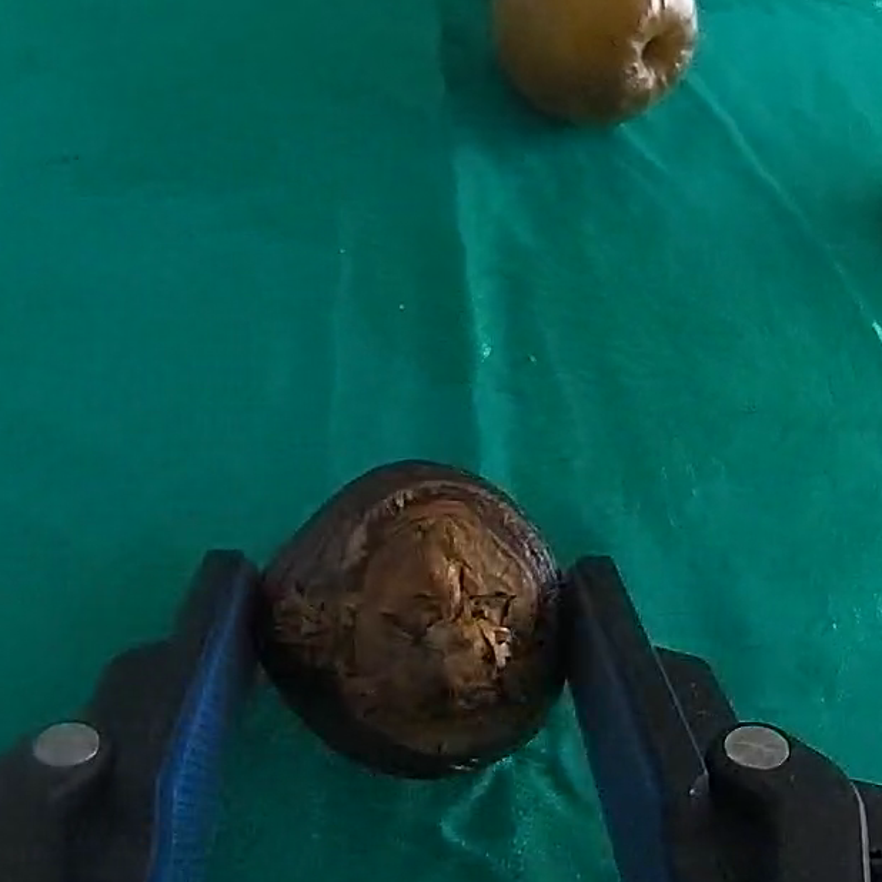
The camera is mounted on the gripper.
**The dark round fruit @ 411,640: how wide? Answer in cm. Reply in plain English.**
The real width of the dark round fruit @ 411,640 is roughly 3.9 cm.

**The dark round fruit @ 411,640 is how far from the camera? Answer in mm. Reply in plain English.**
Measured from the camera, the dark round fruit @ 411,640 is 99 mm away.

